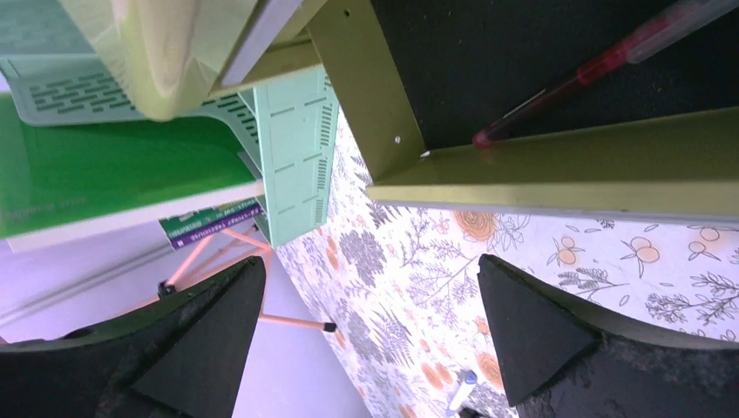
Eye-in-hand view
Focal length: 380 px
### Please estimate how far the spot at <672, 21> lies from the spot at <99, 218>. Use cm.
Approximately 41.0 centimeters.

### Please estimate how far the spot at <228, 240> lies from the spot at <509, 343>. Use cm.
Approximately 78.5 centimeters.

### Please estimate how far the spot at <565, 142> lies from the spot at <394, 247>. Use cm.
Approximately 26.3 centimeters.

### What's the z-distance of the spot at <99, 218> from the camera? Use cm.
Approximately 33.5 centimeters.

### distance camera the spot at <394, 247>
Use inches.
Approximately 16.8 inches.

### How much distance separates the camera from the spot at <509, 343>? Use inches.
Approximately 4.4 inches.

